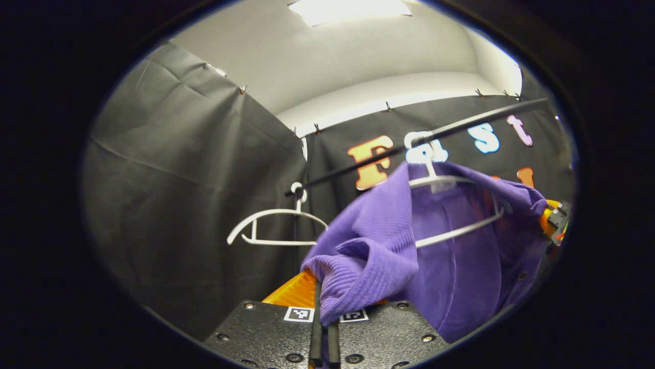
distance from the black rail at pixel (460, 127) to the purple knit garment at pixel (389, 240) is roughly 9 inches
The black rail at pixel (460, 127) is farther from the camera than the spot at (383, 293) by 4 inches.
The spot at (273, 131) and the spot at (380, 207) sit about 34 inches from each other.
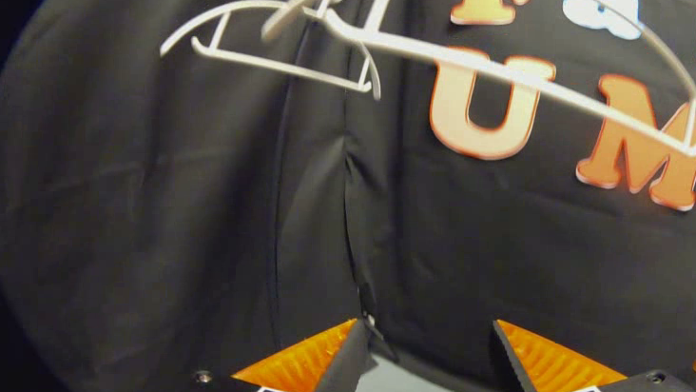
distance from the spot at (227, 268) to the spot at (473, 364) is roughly 33 inches
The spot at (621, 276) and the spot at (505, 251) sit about 14 inches from each other.
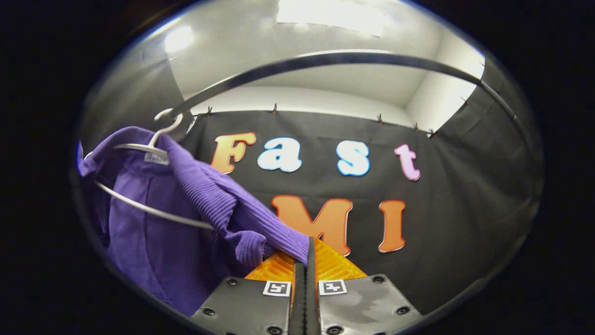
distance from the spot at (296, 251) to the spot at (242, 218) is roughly 2 inches
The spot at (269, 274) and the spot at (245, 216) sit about 2 inches from each other.
